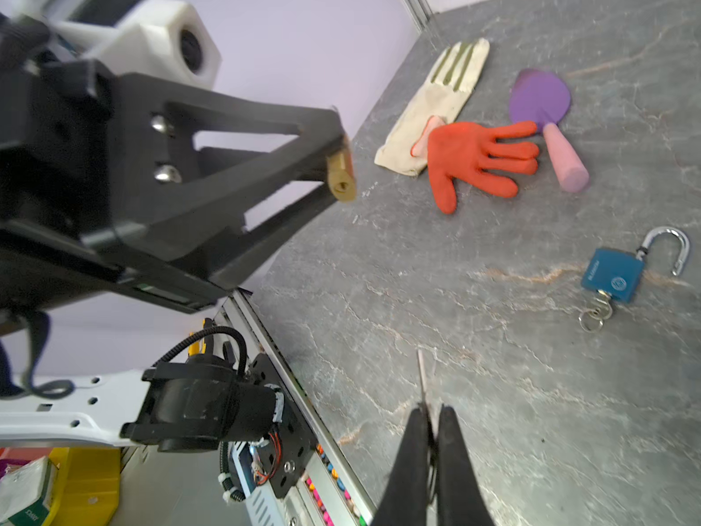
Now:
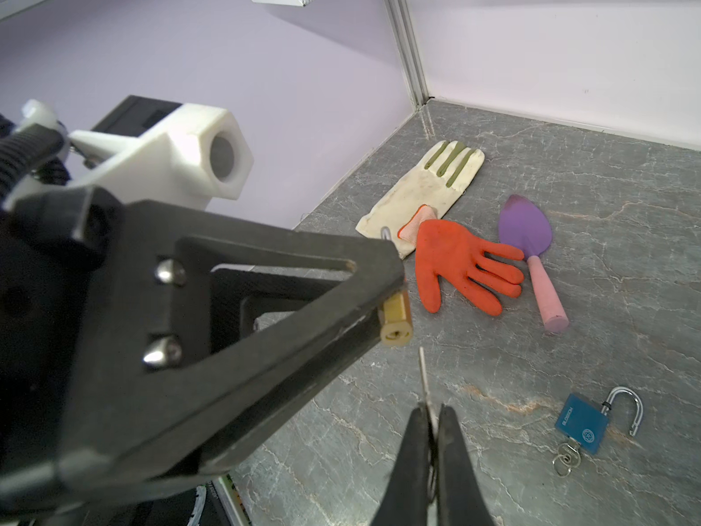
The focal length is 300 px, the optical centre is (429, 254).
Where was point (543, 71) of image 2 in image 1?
out of view
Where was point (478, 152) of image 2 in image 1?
[482, 42]
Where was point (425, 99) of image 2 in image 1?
[428, 17]
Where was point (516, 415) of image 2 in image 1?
[540, 285]
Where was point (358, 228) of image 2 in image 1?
[377, 161]
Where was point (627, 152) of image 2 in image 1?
out of view
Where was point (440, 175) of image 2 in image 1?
[447, 83]
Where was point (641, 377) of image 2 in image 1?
[687, 213]
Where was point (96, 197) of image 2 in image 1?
moved
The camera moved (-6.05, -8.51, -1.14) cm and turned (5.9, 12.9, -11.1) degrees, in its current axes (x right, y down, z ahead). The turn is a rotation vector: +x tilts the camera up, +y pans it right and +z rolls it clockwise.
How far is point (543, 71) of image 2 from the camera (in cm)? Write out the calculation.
Match in image 1: out of view, so can't triangulate
Depth by eye ≈ 55.3 cm
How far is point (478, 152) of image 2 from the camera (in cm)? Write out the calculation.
Match in image 1: (482, 42)
Lens distortion: small, but non-square pixels can throw off triangulation
Depth by eye ≈ 53.1 cm
